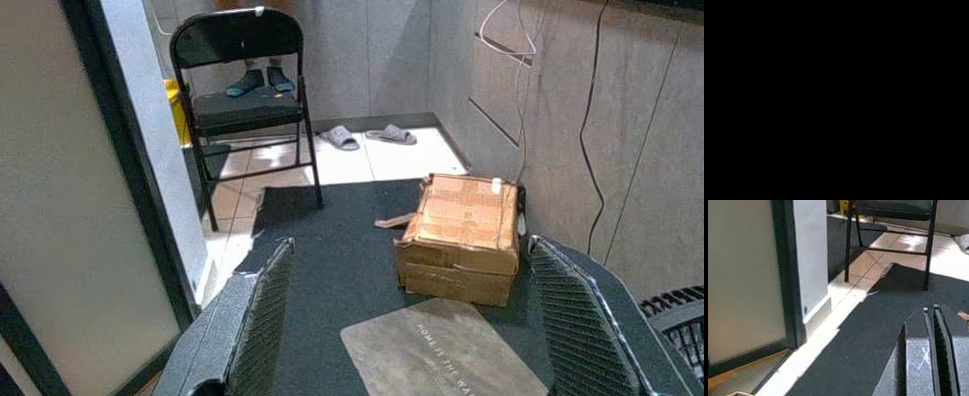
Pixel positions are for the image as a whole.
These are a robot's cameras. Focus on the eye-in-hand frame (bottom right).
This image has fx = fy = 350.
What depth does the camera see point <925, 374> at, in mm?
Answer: approx. 76 mm
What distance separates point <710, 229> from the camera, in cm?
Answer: approx. 96.1 cm
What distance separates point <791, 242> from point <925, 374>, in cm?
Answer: approx. 103.0 cm
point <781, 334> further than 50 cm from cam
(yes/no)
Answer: yes
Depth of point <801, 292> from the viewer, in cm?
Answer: approx. 119.7 cm
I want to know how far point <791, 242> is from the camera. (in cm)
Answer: approx. 107.7 cm
